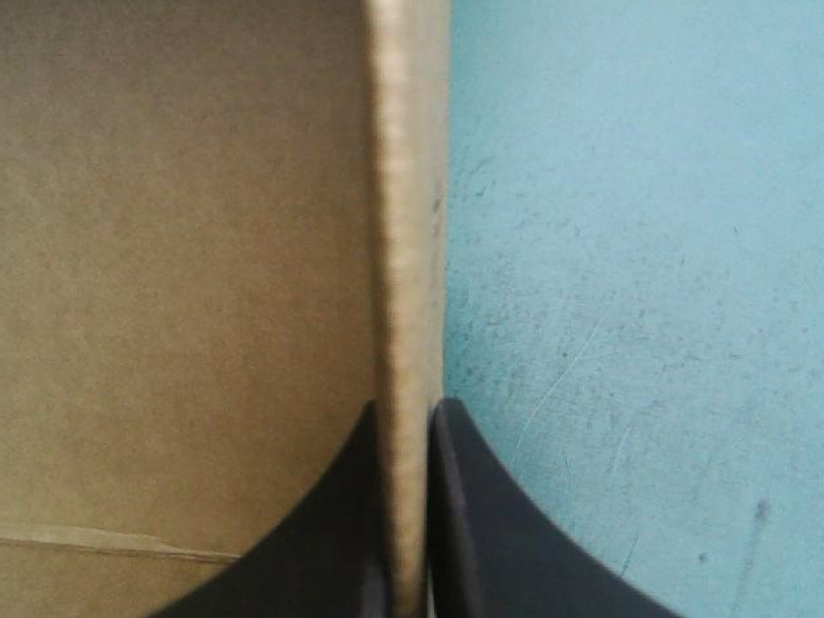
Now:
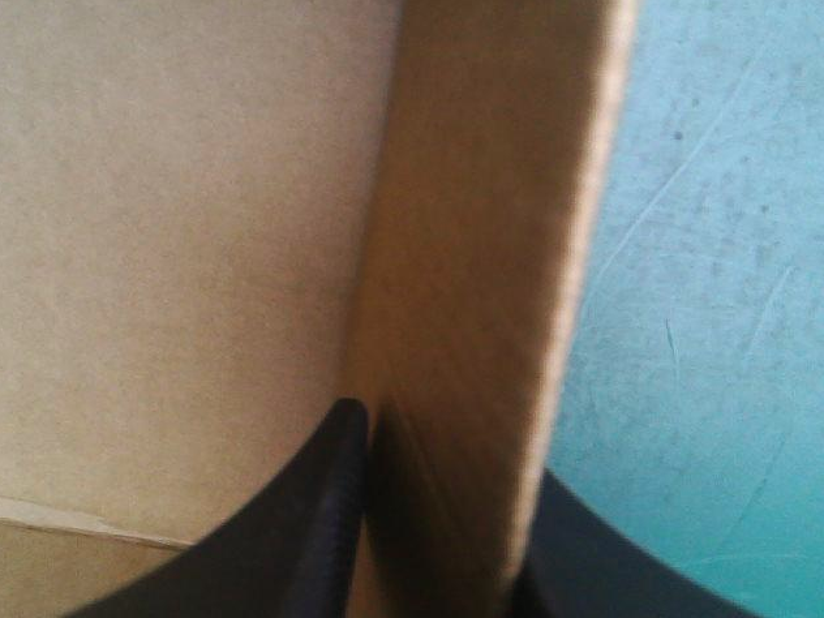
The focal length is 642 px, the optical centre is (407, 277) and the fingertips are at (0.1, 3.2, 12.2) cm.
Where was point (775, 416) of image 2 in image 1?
[630, 517]
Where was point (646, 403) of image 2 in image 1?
[555, 502]
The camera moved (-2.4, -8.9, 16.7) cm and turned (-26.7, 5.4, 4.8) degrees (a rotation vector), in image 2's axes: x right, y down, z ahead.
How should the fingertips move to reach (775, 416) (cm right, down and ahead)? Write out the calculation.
Match in image 1: (630, 517)
Lens distortion: small
Without the rotation = (630, 517) rotated by (26.7, -5.4, -4.8) degrees = (559, 190)
Disparity in y = 190 - 416 = -226 px
Pixels from centre = 190 - 277 = -87 px
Depth = (focal length * move down - pixels from centre * move ahead) / disparity = (642 * (-8.9) - (-87) * 16.7) / (-226) = (-5713.8 - (-1452.9)) / (-226) = -4260.9 / (-226) = 18.9 cm
Right of the camera ~ 10.7 cm
Down from the camera ~ 4.0 cm
Offset = (right, down, depth) - fingertips = (10.7, 4.0, 18.9) - (0.1, 3.2, 12.2) = (10.6, 0.8, 6.7) cm
Between the fingers? no
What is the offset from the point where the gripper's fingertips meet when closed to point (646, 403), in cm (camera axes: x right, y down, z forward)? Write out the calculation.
Match in image 1: (555, 502)
Lens distortion: small
Without the rotation = (555, 502) rotated by (26.7, -5.4, -4.8) degrees = (491, 183)
Disparity in y = 183 - 403 = -220 px
Pixels from centre = 183 - 277 = -94 px
Depth = (focal length * move down - pixels from centre * move ahead) / disparity = (642 * (-8.9) - (-94) * 16.7) / (-220) = (-5713.8 - (-1569.8)) / (-220) = -4144 / (-220) = 18.8 cm
Right of the camera = (x - centre x) * depth / focal length = (646 - 407) * 18.8 / 642 = 7.0 cm
Down from the camera = (y - centre y) * depth / focal length = (403 - 277) * 18.8 / 642 = 3.7 cm
Offset = (right, down, depth) - fingertips = (7.0, 3.7, 18.8) - (0.1, 3.2, 12.2) = (6.9, 0.5, 6.6) cm
Between the fingers? no
